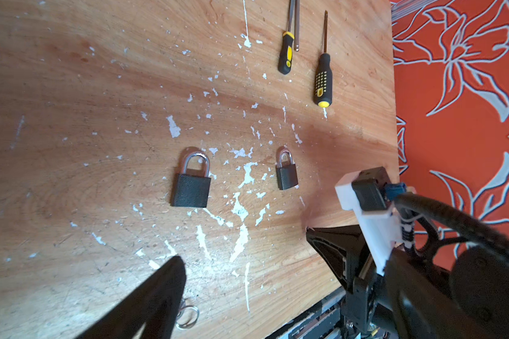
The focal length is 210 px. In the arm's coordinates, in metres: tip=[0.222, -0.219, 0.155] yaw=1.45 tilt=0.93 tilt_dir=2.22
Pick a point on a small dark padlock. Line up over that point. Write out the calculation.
Small dark padlock: at (192, 186)
Going straight down, the gripper lands at: (175, 220)
Offset right in the image: about 0.010 m
Offset up in the image: about 0.029 m
Image right, in the arm's axes = (cos(yaw), sin(yaw)) = (cos(1.45), sin(1.45)) = (0.121, 0.993)
Image up, in the arm's axes = (-sin(yaw), cos(yaw)) = (-0.993, 0.121)
Move = offset right * image right + offset up * image up = 0.010 * (0.121, 0.993) + 0.029 * (-0.993, 0.121) = (-0.028, 0.013) m
New position = tip + move = (0.222, -0.219) + (-0.028, 0.013) = (0.194, -0.206) m
Length of the move = sqrt((-0.028)^2 + 0.013^2) = 0.031 m
Lined up already (within 0.02 m)? 0.031 >= 0.02, so no
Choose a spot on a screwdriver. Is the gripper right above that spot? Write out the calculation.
Screwdriver: at (323, 83)
Going straight down, the gripper lands at: (175, 220)
Offset right in the image: about 0.207 m
Offset up in the image: about 0.179 m
Image right, in the arm's axes = (cos(yaw), sin(yaw)) = (cos(1.45), sin(1.45)) = (0.121, 0.993)
Image up, in the arm's axes = (-sin(yaw), cos(yaw)) = (-0.993, 0.121)
Move = offset right * image right + offset up * image up = 0.207 * (0.121, 0.993) + 0.179 * (-0.993, 0.121) = (-0.153, 0.227) m
New position = tip + move = (0.222, -0.219) + (-0.153, 0.227) = (0.069, 0.008) m
Length of the move = sqrt((-0.153)^2 + 0.227^2) = 0.274 m
Lined up (within 0.02 m)? 0.274 >= 0.02, so no
